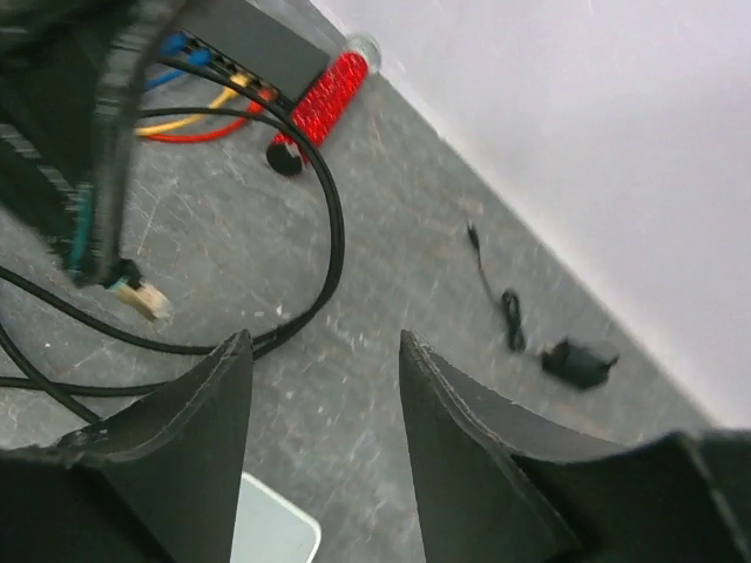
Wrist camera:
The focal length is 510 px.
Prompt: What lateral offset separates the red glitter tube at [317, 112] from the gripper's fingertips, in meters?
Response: 0.012 to the left

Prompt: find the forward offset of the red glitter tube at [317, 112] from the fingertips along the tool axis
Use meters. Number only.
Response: 0.365

